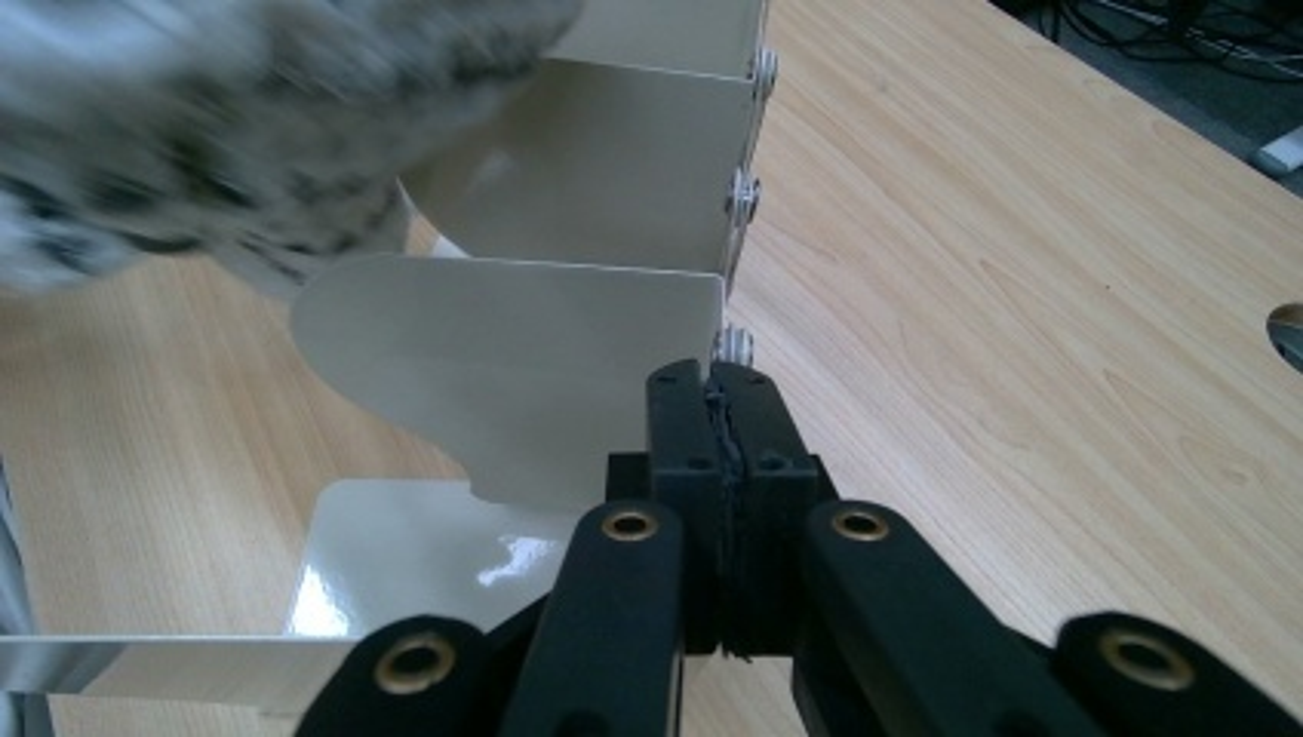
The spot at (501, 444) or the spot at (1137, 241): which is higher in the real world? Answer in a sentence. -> The spot at (501, 444) is higher.
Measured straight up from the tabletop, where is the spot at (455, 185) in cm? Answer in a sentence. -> It's 12.9 centimetres up.
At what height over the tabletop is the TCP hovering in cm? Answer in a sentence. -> The tips are 15.4 centimetres up.
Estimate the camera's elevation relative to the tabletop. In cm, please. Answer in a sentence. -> It's 25.3 centimetres up.
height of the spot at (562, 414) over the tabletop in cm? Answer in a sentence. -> It's 10.9 centimetres up.
